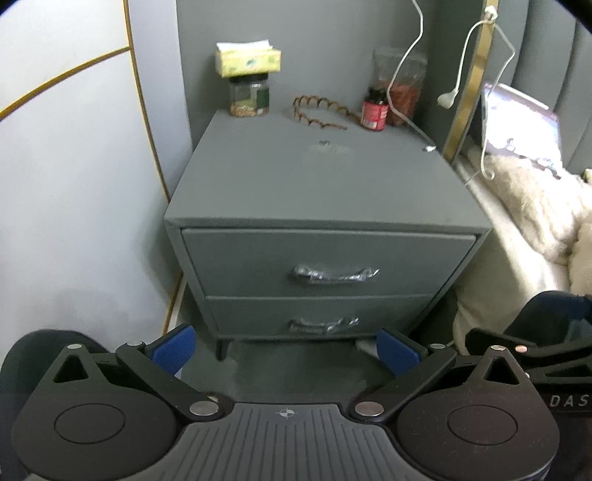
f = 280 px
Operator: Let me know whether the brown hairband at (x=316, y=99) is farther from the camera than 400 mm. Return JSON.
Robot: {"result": true}
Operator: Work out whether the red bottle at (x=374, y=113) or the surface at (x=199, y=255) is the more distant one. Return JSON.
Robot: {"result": "red bottle at (x=374, y=113)"}
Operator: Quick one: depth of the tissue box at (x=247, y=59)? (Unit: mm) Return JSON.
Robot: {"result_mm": 418}
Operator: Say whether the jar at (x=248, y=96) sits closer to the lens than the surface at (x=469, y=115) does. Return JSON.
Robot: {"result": false}
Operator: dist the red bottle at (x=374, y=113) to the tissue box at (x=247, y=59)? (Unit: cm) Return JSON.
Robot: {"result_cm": 27.4}
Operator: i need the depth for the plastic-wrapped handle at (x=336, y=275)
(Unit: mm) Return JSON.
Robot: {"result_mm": 419}
